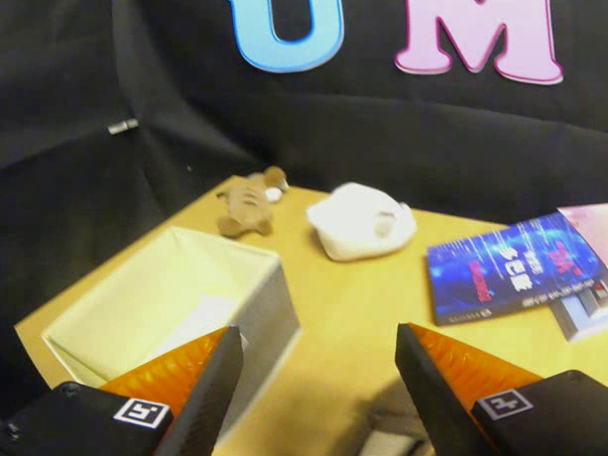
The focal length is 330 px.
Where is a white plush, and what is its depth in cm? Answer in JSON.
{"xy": [364, 223], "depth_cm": 53.5}
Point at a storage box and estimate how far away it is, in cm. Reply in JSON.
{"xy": [196, 283], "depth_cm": 48.7}
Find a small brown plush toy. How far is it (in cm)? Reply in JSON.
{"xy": [250, 213], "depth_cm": 68.5}
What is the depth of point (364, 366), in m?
0.382
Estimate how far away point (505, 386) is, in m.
0.075
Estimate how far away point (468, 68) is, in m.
0.572
